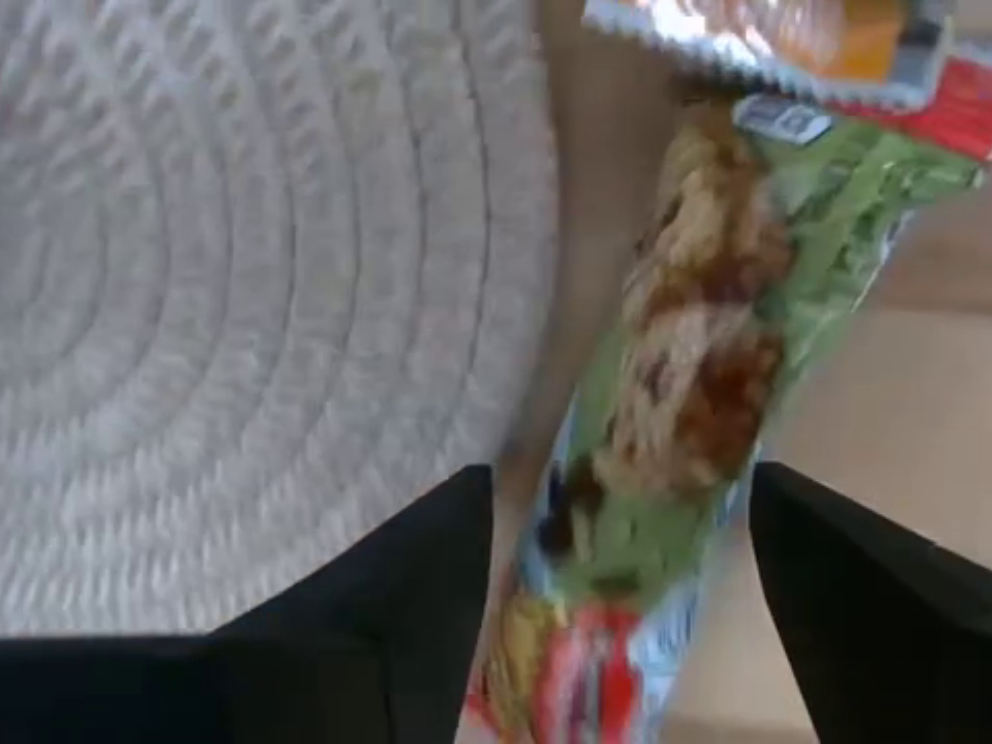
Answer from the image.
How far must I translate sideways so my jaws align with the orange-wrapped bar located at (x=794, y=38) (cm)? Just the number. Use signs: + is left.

-1.8

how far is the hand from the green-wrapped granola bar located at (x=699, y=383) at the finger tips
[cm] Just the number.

2.5

